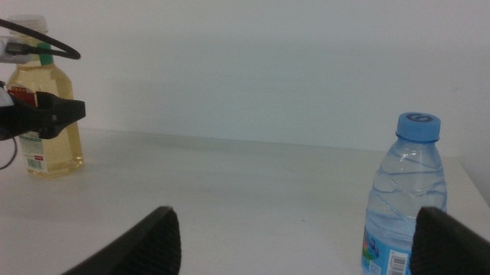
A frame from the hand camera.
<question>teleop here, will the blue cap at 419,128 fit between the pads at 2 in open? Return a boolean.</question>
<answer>True</answer>
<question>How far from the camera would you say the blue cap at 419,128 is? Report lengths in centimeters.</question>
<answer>Roughly 30.0 cm from the viewpoint.</answer>
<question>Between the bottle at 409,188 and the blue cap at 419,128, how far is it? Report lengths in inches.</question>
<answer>roughly 1.9 in</answer>
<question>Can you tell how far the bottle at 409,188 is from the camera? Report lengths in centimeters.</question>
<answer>Estimated at 31.0 cm.</answer>
